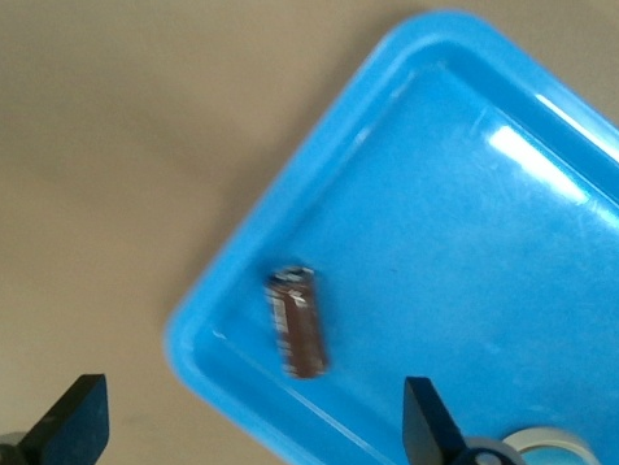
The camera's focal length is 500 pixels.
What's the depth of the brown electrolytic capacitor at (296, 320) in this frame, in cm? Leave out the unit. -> 28.2
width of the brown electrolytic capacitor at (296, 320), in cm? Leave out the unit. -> 2.6
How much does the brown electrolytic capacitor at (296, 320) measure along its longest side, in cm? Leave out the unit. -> 6.4
